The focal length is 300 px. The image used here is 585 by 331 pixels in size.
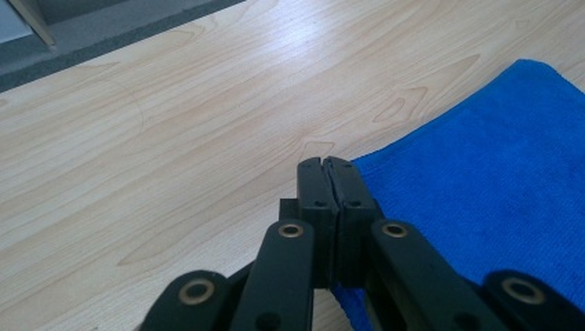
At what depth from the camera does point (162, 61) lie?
10.13 inches

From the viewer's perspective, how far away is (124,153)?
0.21m

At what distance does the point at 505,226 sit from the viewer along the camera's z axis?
185mm

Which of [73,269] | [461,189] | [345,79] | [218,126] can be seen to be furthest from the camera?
[345,79]

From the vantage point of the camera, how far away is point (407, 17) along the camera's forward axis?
0.30 m

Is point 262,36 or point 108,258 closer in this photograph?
point 108,258

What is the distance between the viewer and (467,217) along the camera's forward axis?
0.617 feet

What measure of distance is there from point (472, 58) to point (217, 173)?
0.802ft

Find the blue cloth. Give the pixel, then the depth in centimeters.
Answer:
(484,186), 19.9 centimeters

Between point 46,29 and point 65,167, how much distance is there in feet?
4.24

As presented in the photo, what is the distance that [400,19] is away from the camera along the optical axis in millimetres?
293

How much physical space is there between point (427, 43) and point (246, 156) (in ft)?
0.66

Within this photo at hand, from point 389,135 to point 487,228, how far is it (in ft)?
0.29

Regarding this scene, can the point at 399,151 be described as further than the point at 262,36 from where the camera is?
No

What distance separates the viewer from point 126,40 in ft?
3.71

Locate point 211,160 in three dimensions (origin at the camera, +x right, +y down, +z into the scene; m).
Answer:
(-0.057, -0.004, 0.209)

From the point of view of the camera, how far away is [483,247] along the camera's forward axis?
0.586ft

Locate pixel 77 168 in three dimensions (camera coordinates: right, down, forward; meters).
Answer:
(-0.148, 0.002, 0.204)
